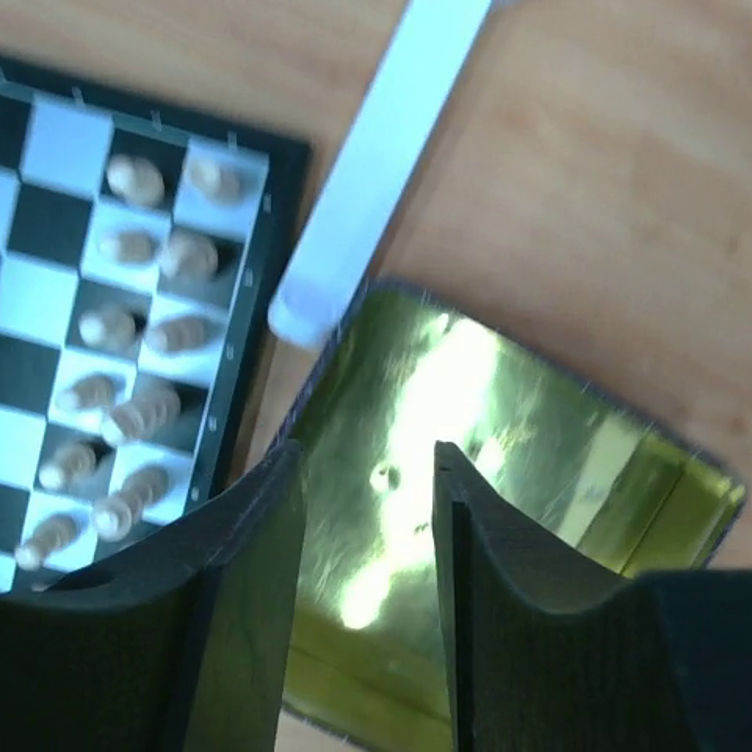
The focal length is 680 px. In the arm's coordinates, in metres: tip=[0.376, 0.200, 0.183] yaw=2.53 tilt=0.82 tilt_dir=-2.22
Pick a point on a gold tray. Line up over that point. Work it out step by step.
Gold tray: pixel (422, 379)
Going straight down, the gripper lands at: (366, 399)
Offset right in the picture ≈ 0.024 m
Offset up in the picture ≈ 0.009 m
Picture right, in the arm's axes = (cos(yaw), sin(yaw)) = (cos(2.53), sin(2.53)) = (-0.819, 0.574)
Picture up, in the arm's axes = (-sin(yaw), cos(yaw)) = (-0.574, -0.819)
Move = offset right × picture right + offset up × picture up = 0.024 × (-0.819, 0.574) + 0.009 × (-0.574, -0.819) = (-0.025, 0.006) m
Goal = tip + move = (0.376, 0.200) + (-0.025, 0.006) = (0.351, 0.206) m
Length of the move = √((-0.025)² + 0.006²) = 0.026 m
Lined up to begin with (within 0.02 m)? 0.026 ≥ 0.02, so no
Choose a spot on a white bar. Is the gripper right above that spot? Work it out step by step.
White bar: pixel (444, 39)
Going straight down, the gripper lands at: (366, 399)
Offset right in the picture ≈ 0.030 m
Offset up in the picture ≈ 0.146 m
Picture right, in the arm's axes = (cos(yaw), sin(yaw)) = (cos(2.53), sin(2.53)) = (-0.819, 0.574)
Picture up, in the arm's axes = (-sin(yaw), cos(yaw)) = (-0.574, -0.819)
Move = offset right × picture right + offset up × picture up = 0.030 × (-0.819, 0.574) + 0.146 × (-0.574, -0.819) = (-0.108, -0.102) m
Goal = tip + move = (0.376, 0.200) + (-0.108, -0.102) = (0.268, 0.098) m
Length of the move = √((-0.108)² + (-0.102)²) = 0.149 m
Lined up (within 0.02 m)? 0.149 ≥ 0.02, so no
